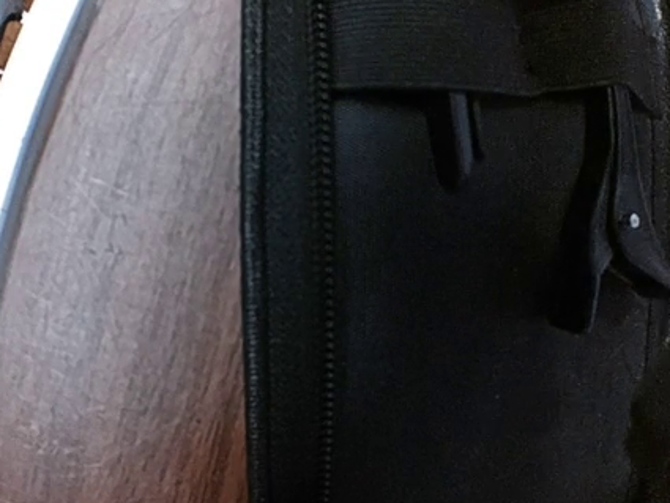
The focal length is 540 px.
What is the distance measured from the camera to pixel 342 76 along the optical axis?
8.6 cm

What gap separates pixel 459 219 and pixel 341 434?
4.5 cm

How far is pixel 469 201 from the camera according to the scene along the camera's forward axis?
0.095 metres

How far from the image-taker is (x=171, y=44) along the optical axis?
9.1 centimetres

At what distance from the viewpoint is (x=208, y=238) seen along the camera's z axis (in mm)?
94

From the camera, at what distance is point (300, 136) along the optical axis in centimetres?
8.9

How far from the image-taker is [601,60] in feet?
0.289

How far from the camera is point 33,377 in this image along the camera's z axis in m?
0.088

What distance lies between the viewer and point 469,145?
0.092 m

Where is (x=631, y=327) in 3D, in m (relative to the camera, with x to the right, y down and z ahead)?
(0.064, 0.016, 0.102)

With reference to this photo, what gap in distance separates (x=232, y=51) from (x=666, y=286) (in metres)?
0.093

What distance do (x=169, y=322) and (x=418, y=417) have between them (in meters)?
0.049

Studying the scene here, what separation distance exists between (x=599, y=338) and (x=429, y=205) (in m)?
0.047

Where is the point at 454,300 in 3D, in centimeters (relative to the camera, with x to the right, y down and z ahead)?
(2.2, 0.9, 9.6)

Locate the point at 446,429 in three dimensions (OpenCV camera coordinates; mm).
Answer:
(22, 34, 98)

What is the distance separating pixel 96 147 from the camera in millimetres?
89

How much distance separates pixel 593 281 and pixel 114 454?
0.095 m
